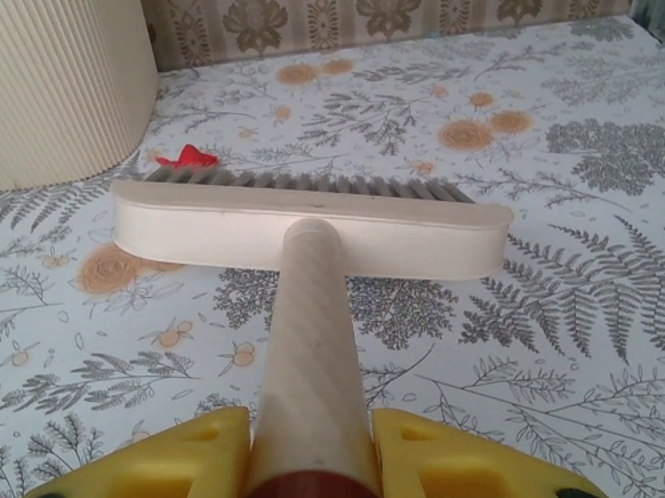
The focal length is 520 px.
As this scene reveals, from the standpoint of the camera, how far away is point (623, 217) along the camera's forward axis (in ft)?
1.131

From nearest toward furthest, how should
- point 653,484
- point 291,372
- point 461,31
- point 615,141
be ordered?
point 291,372, point 653,484, point 615,141, point 461,31

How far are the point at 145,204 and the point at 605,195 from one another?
30.9 cm

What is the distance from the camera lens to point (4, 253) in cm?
35.7

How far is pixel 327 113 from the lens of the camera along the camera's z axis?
1.479ft

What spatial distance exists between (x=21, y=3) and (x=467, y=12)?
0.435 meters

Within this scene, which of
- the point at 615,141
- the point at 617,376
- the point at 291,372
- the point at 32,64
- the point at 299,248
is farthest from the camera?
the point at 615,141

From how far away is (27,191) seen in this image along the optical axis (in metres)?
0.404

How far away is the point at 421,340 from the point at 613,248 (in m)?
0.138

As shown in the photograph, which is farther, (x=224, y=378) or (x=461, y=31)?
(x=461, y=31)

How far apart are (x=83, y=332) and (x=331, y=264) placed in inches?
8.75

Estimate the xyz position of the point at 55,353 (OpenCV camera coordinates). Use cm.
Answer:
(-16.4, 6.2, 29.8)

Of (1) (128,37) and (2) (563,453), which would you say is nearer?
(2) (563,453)

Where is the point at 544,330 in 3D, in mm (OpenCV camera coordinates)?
(115, 45, 291)

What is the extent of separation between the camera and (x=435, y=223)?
189 millimetres

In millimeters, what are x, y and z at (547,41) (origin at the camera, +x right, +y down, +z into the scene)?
(208, -202, 510)

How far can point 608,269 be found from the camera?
317 millimetres

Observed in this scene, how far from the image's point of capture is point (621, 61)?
47.5 cm

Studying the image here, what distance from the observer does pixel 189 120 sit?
45.7 cm

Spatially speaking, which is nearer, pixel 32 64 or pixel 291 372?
pixel 291 372

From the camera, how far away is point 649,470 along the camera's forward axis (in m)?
0.239

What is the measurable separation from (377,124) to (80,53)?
23.2cm

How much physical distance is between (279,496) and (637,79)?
49.9 cm
